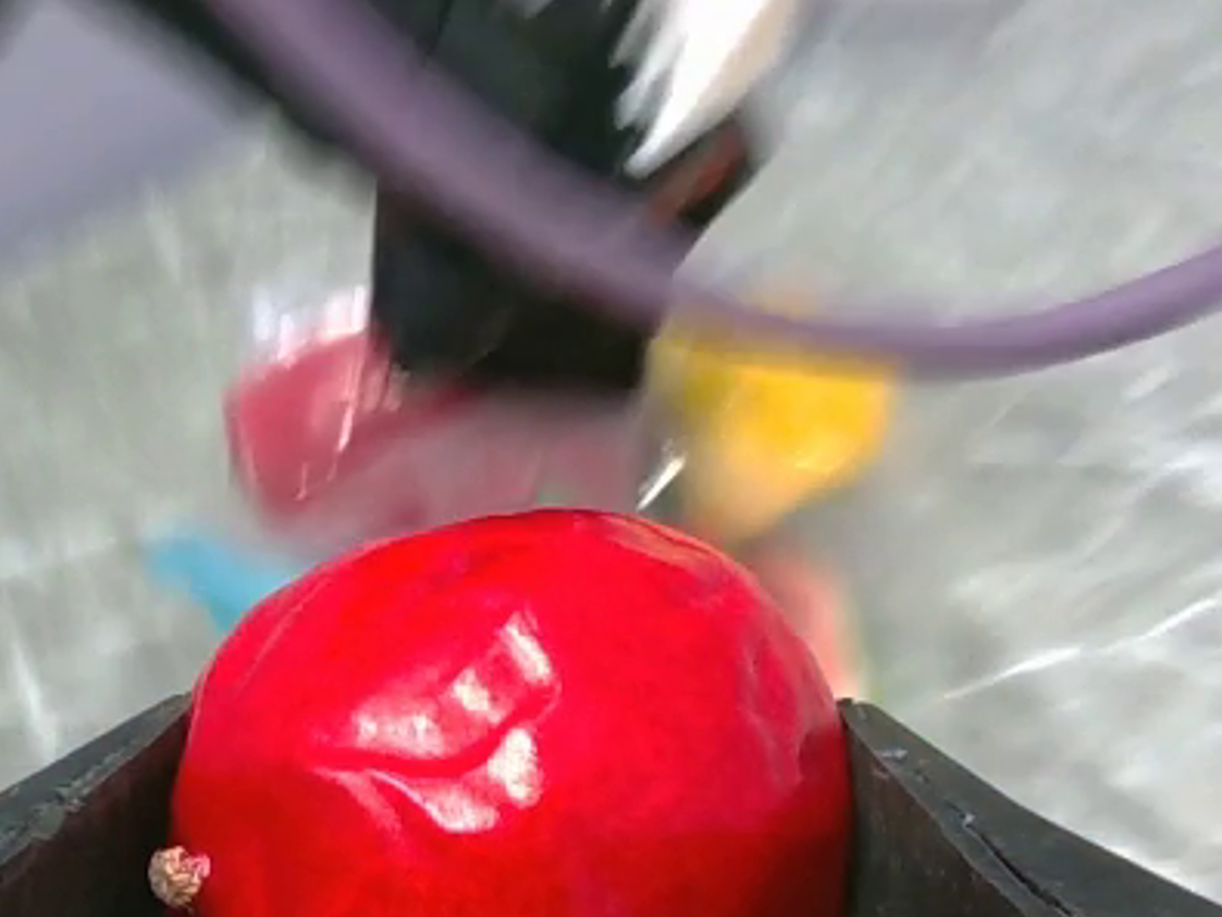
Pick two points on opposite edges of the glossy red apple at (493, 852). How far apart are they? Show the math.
Real span ≈ 6.8 cm
Edges: (183, 852), (847, 852)
Span in the image = 847 - 183 = 664 px
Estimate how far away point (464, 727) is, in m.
0.110
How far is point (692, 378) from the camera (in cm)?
36.1
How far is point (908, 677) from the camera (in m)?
0.382
